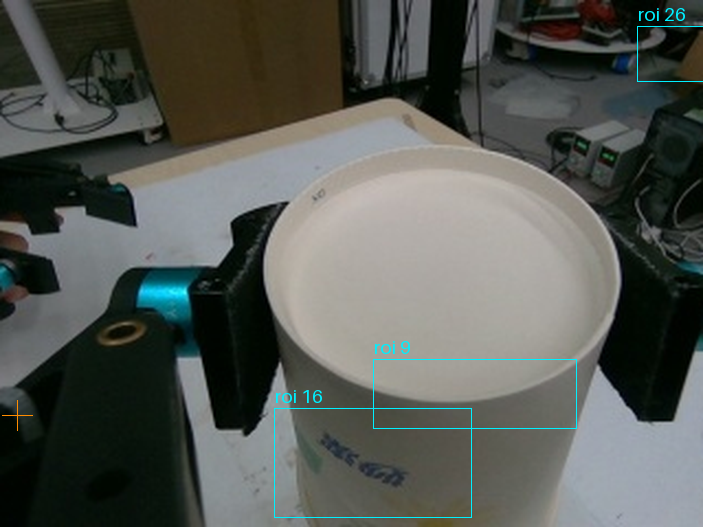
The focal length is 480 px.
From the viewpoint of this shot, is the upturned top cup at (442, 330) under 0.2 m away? yes
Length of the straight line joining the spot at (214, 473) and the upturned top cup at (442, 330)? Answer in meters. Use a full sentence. The direct distance between the spot at (214, 473) and the upturned top cup at (442, 330) works out to 0.277 m.
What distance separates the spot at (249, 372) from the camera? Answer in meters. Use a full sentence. Looking through the camera, the spot at (249, 372) is about 0.085 m away.
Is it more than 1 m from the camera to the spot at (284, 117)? yes
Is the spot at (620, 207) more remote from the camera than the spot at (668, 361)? yes
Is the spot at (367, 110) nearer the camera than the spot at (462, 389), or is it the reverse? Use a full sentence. Of the spot at (367, 110) and the spot at (462, 389), the lower depth value goes to the spot at (462, 389).
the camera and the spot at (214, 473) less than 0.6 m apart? yes
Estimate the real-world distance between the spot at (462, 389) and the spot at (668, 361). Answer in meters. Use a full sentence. The spot at (462, 389) and the spot at (668, 361) sit about 0.038 m from each other.
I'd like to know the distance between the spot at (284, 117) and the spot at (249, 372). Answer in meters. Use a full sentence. The Euclidean distance from the spot at (284, 117) to the spot at (249, 372) measures 2.103 m.
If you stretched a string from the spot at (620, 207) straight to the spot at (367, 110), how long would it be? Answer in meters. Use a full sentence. The estimated distance from the spot at (367, 110) to the spot at (620, 207) is 1.199 m.
